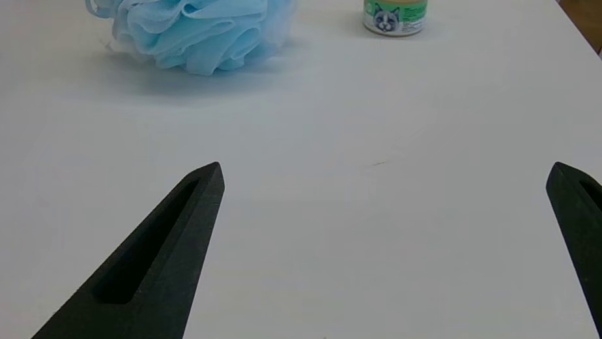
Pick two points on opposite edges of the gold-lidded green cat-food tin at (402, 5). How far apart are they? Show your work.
Physical size ≈ 6.9 cm
Endpoints: (363, 5), (427, 5)
Apparent size = 427 − 363 = 64 px
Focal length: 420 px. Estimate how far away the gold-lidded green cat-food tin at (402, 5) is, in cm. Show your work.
Distance from the camera = focal length × physical size ÷ apparent size = 420 × 6.9 ÷ 64 = 45.3 cm
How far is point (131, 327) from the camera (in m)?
0.07
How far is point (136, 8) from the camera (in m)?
0.33
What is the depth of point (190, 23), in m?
0.35
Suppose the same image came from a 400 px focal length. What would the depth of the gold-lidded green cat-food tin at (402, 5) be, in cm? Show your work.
Distance from the camera = focal length × physical size ÷ apparent size = 400 × 6.9 ÷ 64 = 43.1 cm
